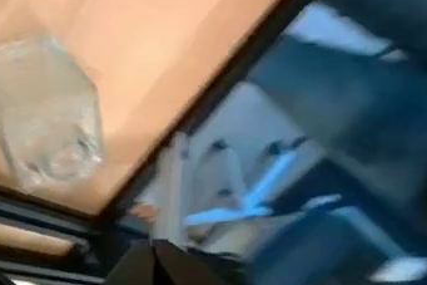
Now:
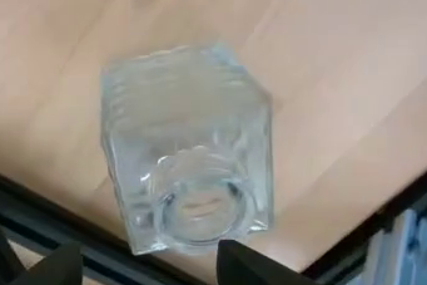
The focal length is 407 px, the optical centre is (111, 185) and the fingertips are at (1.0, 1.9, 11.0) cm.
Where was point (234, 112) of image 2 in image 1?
[74, 93]
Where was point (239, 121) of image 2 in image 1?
[78, 98]
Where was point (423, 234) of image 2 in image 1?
[191, 145]
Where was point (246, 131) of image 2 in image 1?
[83, 105]
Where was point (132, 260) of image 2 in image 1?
[10, 199]
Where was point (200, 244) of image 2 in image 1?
[65, 179]
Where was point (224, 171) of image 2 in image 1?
[76, 133]
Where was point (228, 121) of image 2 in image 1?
[71, 99]
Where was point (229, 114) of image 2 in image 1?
[71, 94]
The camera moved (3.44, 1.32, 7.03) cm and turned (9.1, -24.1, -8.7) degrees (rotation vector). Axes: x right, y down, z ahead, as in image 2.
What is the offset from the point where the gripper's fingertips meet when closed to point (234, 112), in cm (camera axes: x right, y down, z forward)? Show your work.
Match in image 1: (74, 93)
Lens distortion: small
Without the rotation = (74, 93) rotated by (-9.1, 24.1, 8.7) degrees = (259, 165)
Parallax in y = 165 − 112 = 53 px
Pixels from centre = 165 − 185 = -20 px
Depth = (focal length × move down − pixels from centre × move ahead) / parallax = (407 × 1.32 − (-20) × 7.03) / 53 = (537.24 − (-140.6)) / 53 = 677.84 / 53 = 12.8 cm
Right of the camera = (x − centre x) × depth / focal length = (234 − 111) × 12.8 / 407 = 3.9 cm
Down from the camera = (y − centre y) × depth / focal length = (112 − 185) × 12.8 / 407 = -2.3 cm
Offset = (right, down, depth) − fingertips = (3.9, -2.3, 12.8) − (1.0, 1.9, 11.0) = (2.9, -4.2, 1.8) cm
Would the fingertips close on that exact spot? no
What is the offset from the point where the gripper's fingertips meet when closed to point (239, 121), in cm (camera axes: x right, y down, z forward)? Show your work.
Match in image 1: (78, 98)
Lens distortion: small
Without the rotation = (78, 98) rotated by (-9.1, 24.1, 8.7) degrees = (263, 171)
Parallax in y = 171 − 121 = 50 px
Pixels from centre = 171 − 185 = -14 px
Depth = (focal length × move down − pixels from centre × move ahead) / parallax = (407 × 1.32 − (-14) × 7.03) / 50 = (537.24 − (-98.42)) / 50 = 635.66 / 50 = 12.7 cm
Right of the camera = (x − centre x) × depth / focal length = (239 − 111) × 12.7 / 407 = 4.0 cm
Down from the camera = (y − centre y) × depth / focal length = (121 − 185) × 12.7 / 407 = -2.0 cm
Offset = (right, down, depth) − fingertips = (4.0, -2.0, 12.7) − (1.0, 1.9, 11.0) = (3.0, -3.9, 1.7) cm
Would the fingertips close on that exact spot? no
